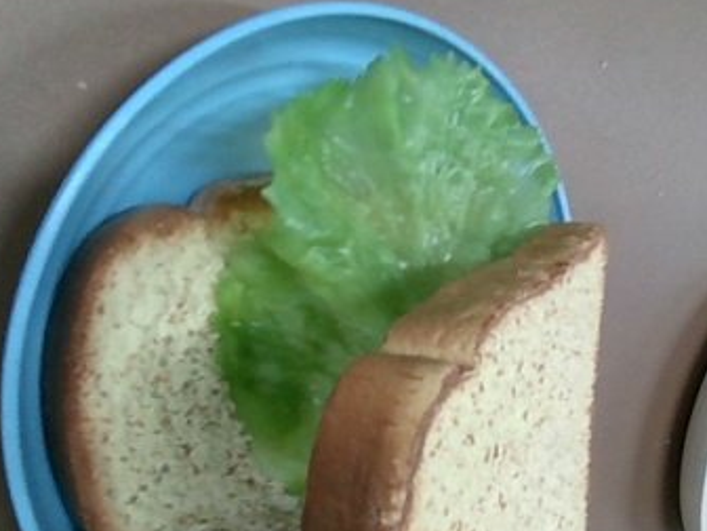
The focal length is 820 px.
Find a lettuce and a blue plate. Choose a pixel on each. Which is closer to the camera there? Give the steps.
Lettuce: pixel (413, 180), depth ≈ 17.4 cm
Blue plate: pixel (192, 127), depth ≈ 19.9 cm
Comparison: 17.4 < 19.9
Closer to the camera: lettuce
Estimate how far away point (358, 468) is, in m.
0.14
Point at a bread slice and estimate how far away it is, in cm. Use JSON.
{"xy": [175, 506], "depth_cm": 21.1}
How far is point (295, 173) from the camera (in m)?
0.18
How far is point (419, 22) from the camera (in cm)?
22.4
